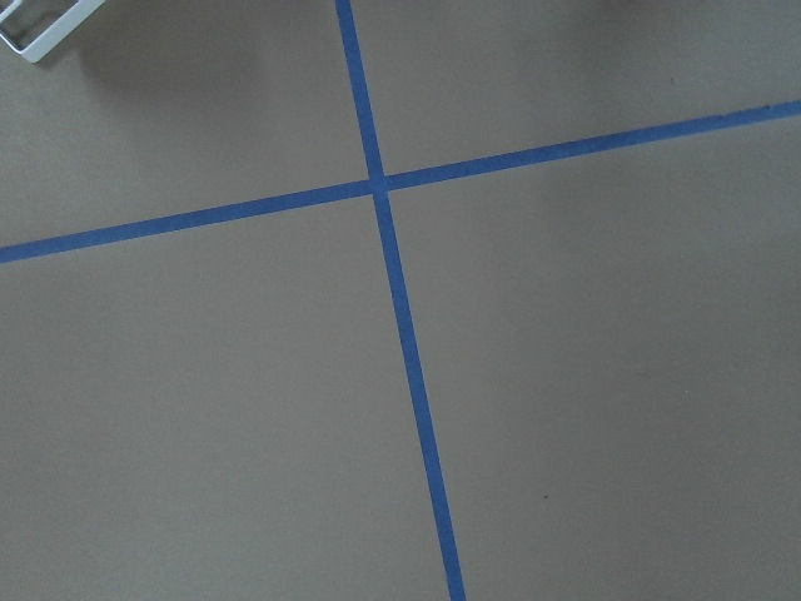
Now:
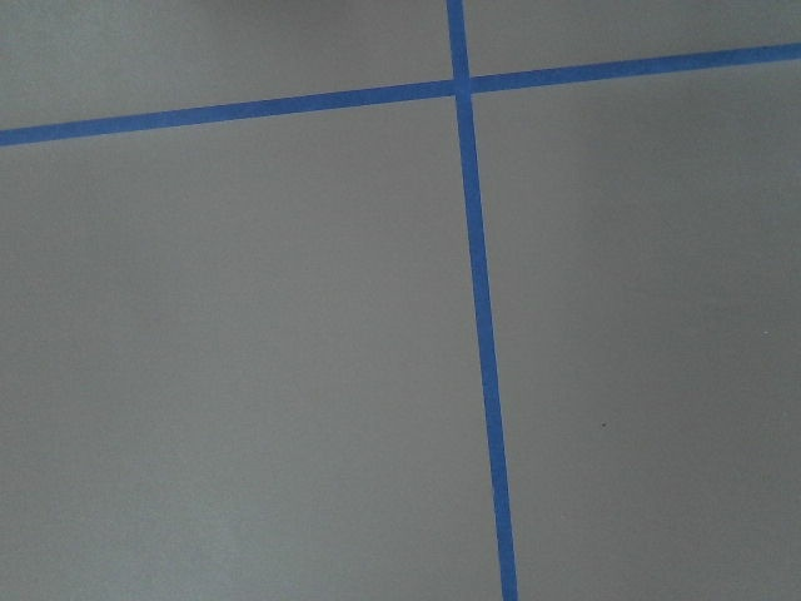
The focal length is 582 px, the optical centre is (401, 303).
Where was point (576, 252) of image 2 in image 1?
[501, 331]
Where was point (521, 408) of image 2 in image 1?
[465, 488]
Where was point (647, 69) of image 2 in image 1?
[548, 156]
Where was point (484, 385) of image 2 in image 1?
[427, 468]
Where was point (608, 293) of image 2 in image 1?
[536, 368]
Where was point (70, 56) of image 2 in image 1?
out of view
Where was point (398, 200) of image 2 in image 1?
[327, 297]
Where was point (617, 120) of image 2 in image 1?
[526, 205]
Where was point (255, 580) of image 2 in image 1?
out of view
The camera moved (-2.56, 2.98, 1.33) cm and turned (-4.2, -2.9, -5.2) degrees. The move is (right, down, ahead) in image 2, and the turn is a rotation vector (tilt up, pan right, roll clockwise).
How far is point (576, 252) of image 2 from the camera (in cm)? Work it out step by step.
Match in image 1: (501, 331)
Lens distortion: small
Without the rotation = (501, 331) rotated by (4.2, 2.9, 5.2) degrees = (530, 299)
Shift in y = 299 − 252 = 47 px
Pixels from centre = 299 − 303 = -4 px
Depth = (focal length × move down − pixels from centre × move ahead) / shift = (582 × 2.98 − (-4) × 1.33) / 47 = (1734.36 − (-5.32)) / 47 = 1739.68 / 47 = 37.0 cm
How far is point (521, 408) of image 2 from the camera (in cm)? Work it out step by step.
Match in image 1: (465, 488)
Lens distortion: small
Without the rotation = (465, 488) rotated by (4.2, 2.9, 5.2) degrees = (478, 449)
Shift in x = 478 − 521 = -43 px
Pixels from centre = 478 − 401 = 77 px
Depth = (focal length × move right − pixels from centre × move ahead) / shift = (582 × (-2.56) − 77 × 1.33) / (-43) = (-1489.92 − 102.41) / (-43) = -1592.33 / (-43) = 37.0 cm
